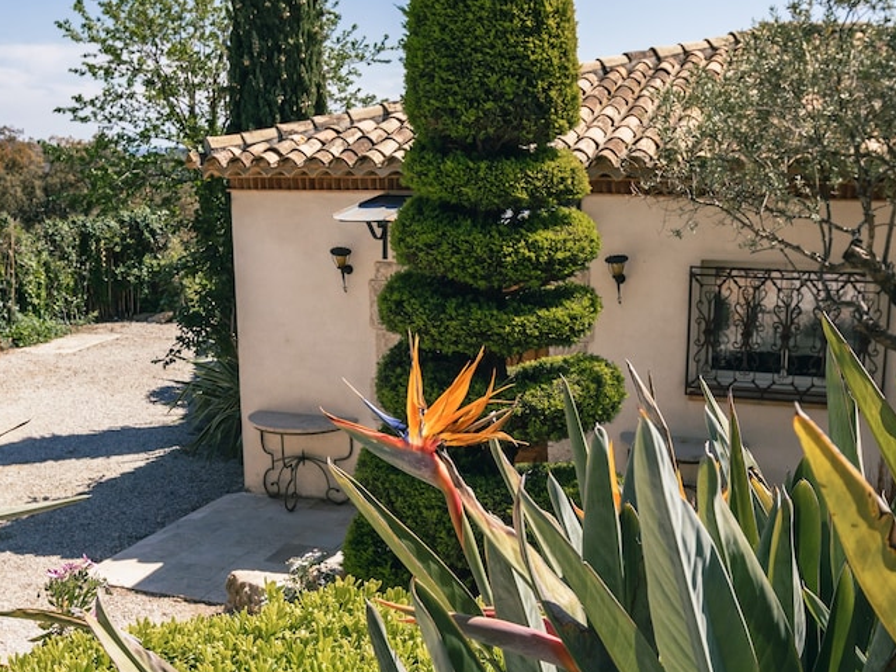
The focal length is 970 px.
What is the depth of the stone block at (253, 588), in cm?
606.2
